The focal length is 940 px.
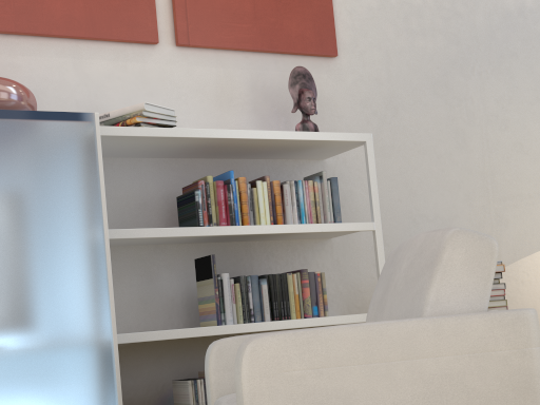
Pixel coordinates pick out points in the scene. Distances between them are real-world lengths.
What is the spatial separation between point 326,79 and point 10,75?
1.82 m

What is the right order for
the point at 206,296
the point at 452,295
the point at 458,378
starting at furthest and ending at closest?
the point at 206,296
the point at 452,295
the point at 458,378

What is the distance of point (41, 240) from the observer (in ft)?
12.2

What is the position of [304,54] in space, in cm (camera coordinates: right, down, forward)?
(19, -82, 533)

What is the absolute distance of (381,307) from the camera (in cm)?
318

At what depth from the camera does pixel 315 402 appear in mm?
2537

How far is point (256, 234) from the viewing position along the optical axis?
177 inches

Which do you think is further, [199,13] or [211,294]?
[199,13]

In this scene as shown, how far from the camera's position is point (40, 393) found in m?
3.60

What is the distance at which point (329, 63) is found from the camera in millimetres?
5441

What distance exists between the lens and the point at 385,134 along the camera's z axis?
5563 mm

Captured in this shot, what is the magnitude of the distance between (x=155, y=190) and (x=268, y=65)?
1011 mm

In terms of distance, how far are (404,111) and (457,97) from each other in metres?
0.43

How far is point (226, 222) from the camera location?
4.48 metres

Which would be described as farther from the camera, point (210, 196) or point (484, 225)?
point (484, 225)

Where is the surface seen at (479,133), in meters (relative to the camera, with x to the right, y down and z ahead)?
(1.30, -0.42, 5.94)

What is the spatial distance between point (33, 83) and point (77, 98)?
0.75 feet

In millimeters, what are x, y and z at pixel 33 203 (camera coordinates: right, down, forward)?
(-950, 2, 3725)

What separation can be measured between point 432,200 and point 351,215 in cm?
61

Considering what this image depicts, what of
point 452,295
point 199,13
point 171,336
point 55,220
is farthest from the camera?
point 199,13

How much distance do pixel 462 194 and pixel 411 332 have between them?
3.29 m

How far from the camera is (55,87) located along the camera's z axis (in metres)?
4.58

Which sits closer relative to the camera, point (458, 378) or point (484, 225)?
point (458, 378)
